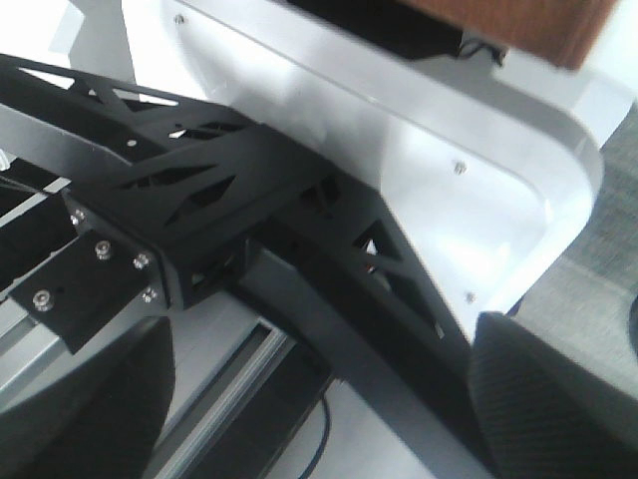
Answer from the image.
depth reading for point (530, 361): 93 mm
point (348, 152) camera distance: 491 mm
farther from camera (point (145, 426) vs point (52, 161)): point (52, 161)
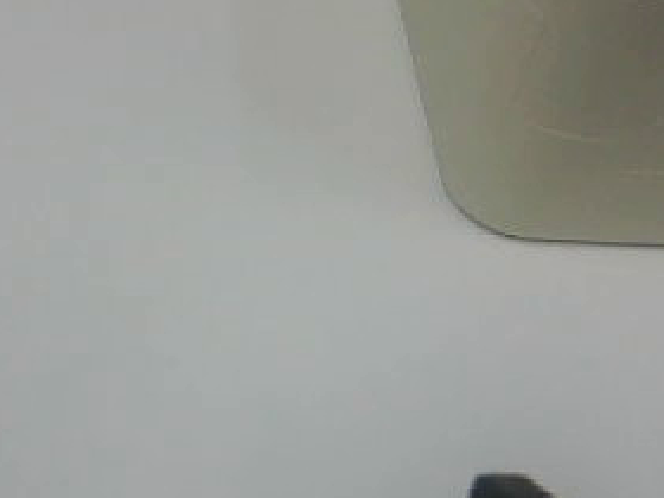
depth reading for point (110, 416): 413 mm
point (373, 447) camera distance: 429 mm
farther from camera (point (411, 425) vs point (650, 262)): point (650, 262)
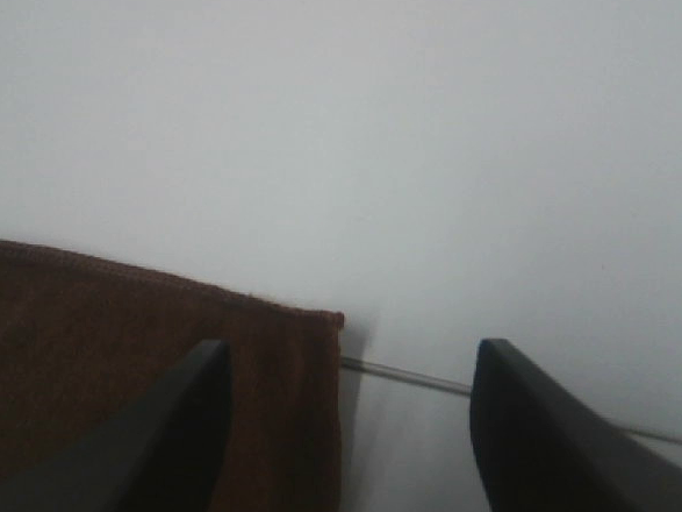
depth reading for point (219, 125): 231 mm
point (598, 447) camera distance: 79 mm
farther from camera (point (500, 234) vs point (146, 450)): point (500, 234)
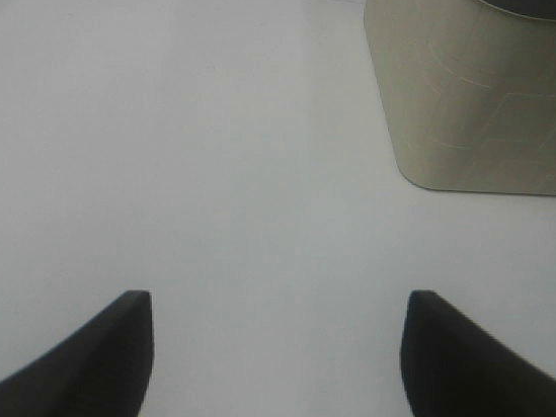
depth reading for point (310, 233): 448 mm
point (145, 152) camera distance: 488 mm
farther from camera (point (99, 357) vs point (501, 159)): point (501, 159)
